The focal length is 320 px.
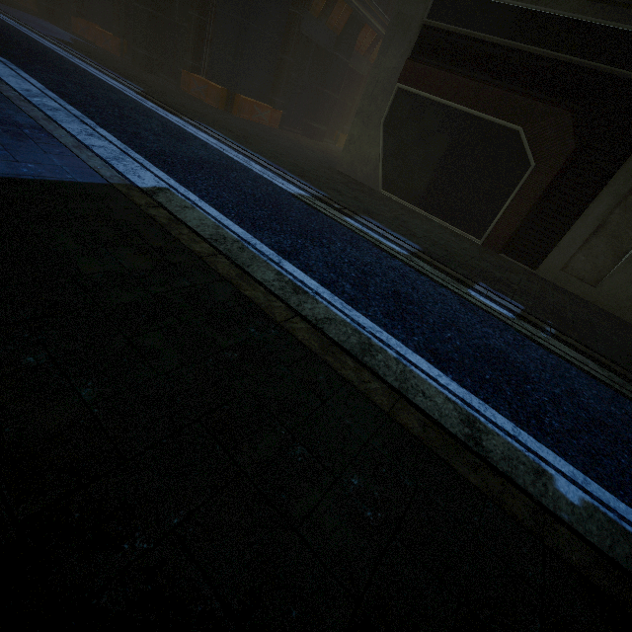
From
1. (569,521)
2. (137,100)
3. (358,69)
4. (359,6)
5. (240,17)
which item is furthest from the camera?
(358,69)

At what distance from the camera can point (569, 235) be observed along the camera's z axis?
9055 millimetres

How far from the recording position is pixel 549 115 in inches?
340

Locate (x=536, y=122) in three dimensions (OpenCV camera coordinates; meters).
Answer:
(6.18, -5.40, 8.84)

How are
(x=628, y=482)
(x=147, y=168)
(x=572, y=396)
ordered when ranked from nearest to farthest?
(x=628, y=482)
(x=572, y=396)
(x=147, y=168)

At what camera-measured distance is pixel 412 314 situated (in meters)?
4.26

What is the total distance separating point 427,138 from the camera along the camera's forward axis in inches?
416

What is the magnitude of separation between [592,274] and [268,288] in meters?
9.99

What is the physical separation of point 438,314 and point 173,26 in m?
20.3

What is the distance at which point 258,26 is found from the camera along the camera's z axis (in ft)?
45.6

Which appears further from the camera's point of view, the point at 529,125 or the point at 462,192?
the point at 462,192

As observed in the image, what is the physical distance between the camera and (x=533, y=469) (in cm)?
264

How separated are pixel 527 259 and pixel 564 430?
8189 mm

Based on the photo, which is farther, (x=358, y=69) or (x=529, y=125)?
(x=358, y=69)

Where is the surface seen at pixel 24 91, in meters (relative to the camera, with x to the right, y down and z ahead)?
(-5.78, -4.45, 6.26)

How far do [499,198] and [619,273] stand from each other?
378 centimetres

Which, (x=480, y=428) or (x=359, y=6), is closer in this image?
(x=480, y=428)

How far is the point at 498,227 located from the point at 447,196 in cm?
193

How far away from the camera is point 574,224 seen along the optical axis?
8961mm

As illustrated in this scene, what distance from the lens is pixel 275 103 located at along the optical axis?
640 inches

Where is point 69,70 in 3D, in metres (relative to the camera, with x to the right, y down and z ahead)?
(-7.51, -7.48, 9.63)

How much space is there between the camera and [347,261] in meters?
5.00

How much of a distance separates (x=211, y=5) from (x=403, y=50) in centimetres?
985
